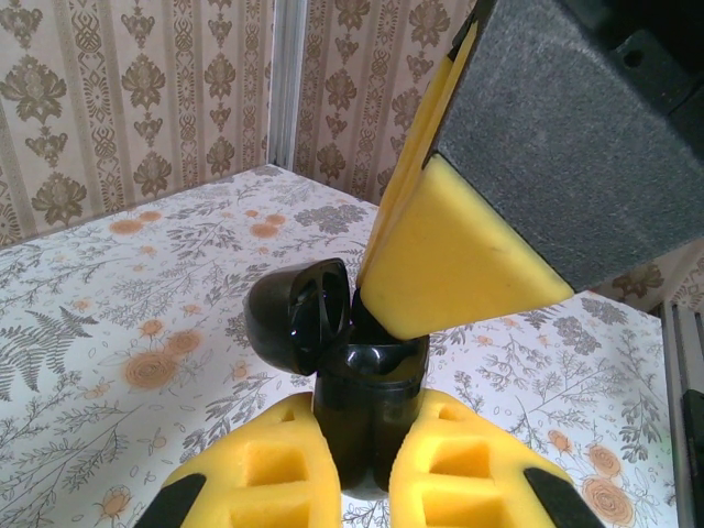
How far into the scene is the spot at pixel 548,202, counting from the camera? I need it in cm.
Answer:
I'd say 7.1 centimeters.
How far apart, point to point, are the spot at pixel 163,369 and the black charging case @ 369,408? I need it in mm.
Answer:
~361 millimeters
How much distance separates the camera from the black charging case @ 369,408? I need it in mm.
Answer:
It's roughly 76 millimeters from the lens.
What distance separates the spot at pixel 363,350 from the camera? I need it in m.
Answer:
0.085 meters, roughly.
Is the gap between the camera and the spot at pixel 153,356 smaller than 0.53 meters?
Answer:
yes
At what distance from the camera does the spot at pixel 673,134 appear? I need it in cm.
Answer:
6.8 centimeters from the camera.
